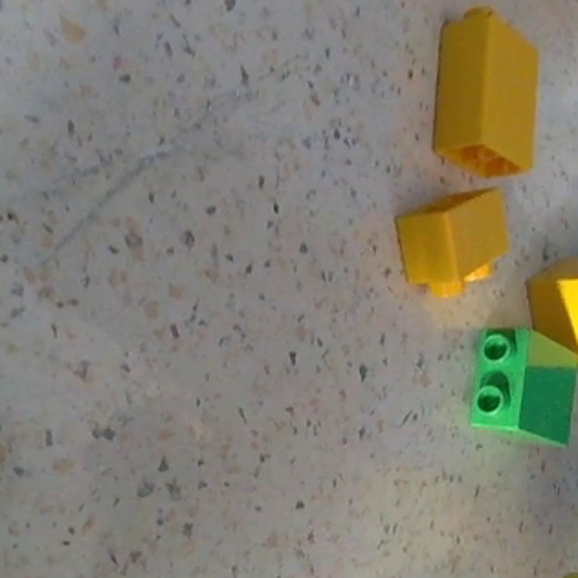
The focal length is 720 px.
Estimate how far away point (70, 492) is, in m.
0.131
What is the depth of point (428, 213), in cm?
18.8
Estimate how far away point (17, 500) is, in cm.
12.4
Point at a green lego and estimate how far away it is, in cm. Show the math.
Location: (525, 373)
Edge pixels: (518, 438), (531, 330)
Size in the image = sqrt((531 - 518)**2 + (438 - 330)**2) = 109 px
Real size ~ 3.3 cm
Depth = focal length * real size / size in the image = 720 * 3.3 / 109 = 21.8 cm
